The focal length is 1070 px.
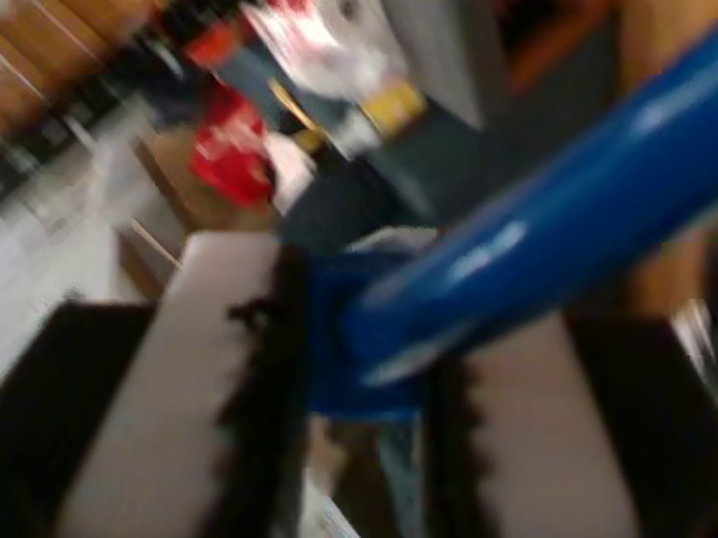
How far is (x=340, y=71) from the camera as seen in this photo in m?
1.945

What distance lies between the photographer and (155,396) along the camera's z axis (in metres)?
0.078

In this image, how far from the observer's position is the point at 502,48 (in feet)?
5.699

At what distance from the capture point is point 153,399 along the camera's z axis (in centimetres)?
7.7

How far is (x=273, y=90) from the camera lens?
2326 millimetres

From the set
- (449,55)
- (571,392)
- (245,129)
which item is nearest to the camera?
(571,392)

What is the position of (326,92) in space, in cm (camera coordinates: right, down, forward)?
(-6.2, -33.8, 205.2)

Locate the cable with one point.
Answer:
(662,148)

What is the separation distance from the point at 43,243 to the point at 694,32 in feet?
8.994

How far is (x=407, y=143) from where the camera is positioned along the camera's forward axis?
6.448 ft

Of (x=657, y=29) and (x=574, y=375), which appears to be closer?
(x=574, y=375)

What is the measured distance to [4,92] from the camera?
12.124 feet

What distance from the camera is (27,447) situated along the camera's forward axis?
0.072m

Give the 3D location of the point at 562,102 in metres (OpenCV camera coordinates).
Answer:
(0.376, -0.308, 1.973)

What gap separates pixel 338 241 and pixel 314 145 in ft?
0.894

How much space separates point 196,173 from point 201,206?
0.760 feet

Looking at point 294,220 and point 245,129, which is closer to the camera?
point 294,220

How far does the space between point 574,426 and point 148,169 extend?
12.831ft
